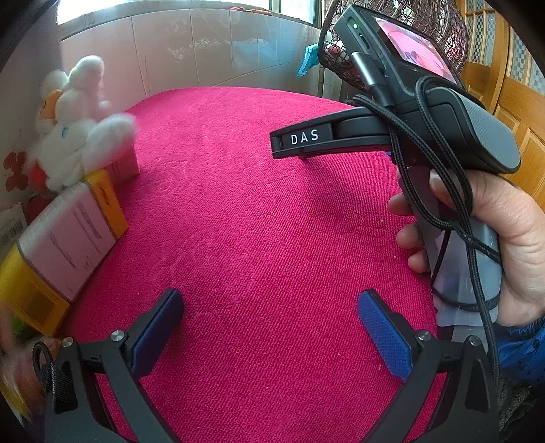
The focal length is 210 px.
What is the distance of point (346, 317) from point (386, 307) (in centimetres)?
2.5

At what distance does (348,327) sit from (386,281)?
0.127ft

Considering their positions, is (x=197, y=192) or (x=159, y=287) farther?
(x=197, y=192)

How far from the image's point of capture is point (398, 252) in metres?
0.125

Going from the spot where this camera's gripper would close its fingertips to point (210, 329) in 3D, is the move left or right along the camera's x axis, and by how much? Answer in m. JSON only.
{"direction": "left", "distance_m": 0.032}

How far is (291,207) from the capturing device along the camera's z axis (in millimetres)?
149

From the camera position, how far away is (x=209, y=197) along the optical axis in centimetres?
15.4

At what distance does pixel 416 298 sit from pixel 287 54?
58.41 inches

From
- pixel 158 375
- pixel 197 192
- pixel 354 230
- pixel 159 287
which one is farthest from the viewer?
pixel 197 192

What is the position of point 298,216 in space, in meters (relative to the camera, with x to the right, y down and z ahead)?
(0.019, -0.009, 0.144)

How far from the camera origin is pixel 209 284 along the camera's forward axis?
115 mm

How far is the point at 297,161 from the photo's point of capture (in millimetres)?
180

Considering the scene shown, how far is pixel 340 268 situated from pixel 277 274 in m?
0.039

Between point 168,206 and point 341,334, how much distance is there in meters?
0.148

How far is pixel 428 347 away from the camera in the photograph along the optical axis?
0.052m

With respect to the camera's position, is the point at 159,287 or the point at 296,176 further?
the point at 296,176

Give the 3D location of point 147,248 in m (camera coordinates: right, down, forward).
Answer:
(-0.085, 0.013, 0.126)

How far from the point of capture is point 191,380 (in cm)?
8.2

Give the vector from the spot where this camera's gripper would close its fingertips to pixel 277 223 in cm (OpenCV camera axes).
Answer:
(0.5, -3.9, 1.0)

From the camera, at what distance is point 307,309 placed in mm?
107

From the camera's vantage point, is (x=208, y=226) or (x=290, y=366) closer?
(x=290, y=366)

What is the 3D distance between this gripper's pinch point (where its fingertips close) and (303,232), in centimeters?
4.0

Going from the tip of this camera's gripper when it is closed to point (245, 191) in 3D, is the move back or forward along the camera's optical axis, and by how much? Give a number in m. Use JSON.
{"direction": "forward", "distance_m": 0.027}

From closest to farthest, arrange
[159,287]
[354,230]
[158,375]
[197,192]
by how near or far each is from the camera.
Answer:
[158,375]
[159,287]
[354,230]
[197,192]

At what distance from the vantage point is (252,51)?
712 millimetres

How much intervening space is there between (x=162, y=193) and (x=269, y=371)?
15.3 centimetres

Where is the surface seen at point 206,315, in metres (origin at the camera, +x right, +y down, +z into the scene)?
(-0.035, 0.047, 0.104)
